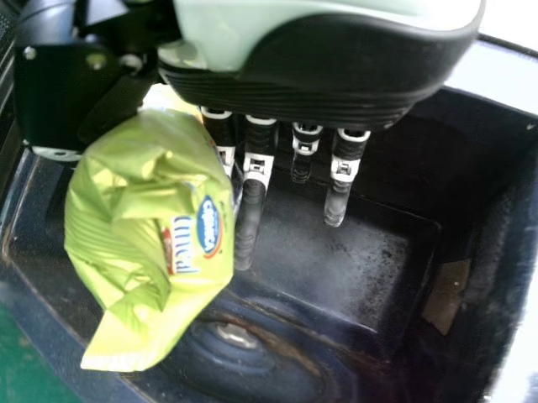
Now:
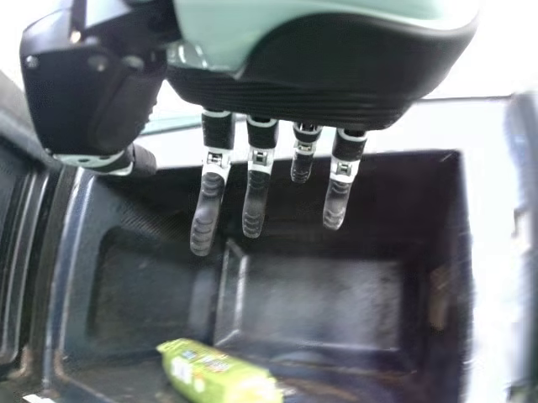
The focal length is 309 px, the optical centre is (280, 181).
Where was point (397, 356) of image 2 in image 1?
[375, 339]
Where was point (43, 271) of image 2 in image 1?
[16, 134]
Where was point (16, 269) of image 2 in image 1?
out of view
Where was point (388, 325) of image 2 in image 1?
[376, 303]
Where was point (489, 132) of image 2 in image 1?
out of view
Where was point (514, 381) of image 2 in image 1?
out of view
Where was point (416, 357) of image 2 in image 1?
[394, 347]
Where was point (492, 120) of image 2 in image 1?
out of view
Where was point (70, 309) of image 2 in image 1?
[34, 184]
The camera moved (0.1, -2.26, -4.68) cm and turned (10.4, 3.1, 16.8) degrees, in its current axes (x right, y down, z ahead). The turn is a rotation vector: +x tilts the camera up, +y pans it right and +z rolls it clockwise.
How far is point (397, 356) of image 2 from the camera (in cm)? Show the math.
Match in image 1: (375, 339)
Lens distortion: too large to triangulate
Depth by eye ≈ 36.4 cm
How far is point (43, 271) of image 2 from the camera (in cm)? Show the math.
Match in image 1: (16, 134)
Lens distortion: too large to triangulate
Depth by eye ≈ 20.8 cm
